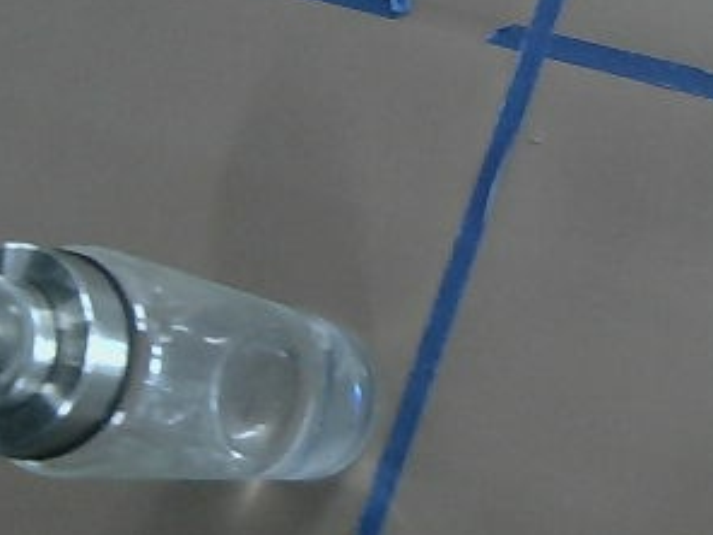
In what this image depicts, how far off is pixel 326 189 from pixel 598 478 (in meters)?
0.154

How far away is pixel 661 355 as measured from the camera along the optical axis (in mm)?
382

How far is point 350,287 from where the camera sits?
43.3 cm

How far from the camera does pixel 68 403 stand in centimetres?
27.8

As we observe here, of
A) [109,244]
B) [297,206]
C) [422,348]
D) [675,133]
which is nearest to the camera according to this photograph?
[675,133]

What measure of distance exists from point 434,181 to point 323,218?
47mm

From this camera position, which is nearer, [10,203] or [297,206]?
[297,206]

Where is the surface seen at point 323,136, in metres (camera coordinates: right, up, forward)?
(-0.013, 0.052, 0.448)

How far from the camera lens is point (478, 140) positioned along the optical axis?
1.384 ft

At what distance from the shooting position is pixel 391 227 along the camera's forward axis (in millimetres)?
430

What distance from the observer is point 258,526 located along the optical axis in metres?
0.432

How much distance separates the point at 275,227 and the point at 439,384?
0.306ft

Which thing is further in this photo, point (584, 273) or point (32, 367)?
point (584, 273)

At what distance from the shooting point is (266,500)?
433 millimetres

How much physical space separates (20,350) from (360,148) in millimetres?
197

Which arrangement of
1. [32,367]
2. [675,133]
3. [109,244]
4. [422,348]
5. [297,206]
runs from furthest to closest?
[109,244] > [297,206] > [422,348] > [675,133] > [32,367]

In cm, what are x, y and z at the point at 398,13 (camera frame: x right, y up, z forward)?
(1.7, 10.2, 44.3)

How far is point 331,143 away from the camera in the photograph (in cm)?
44.6

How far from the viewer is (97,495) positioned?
46.2 cm

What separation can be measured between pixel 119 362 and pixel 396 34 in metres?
0.208

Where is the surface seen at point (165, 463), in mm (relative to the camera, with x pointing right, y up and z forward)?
(-52, -54, 320)

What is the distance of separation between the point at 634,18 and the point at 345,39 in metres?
0.117
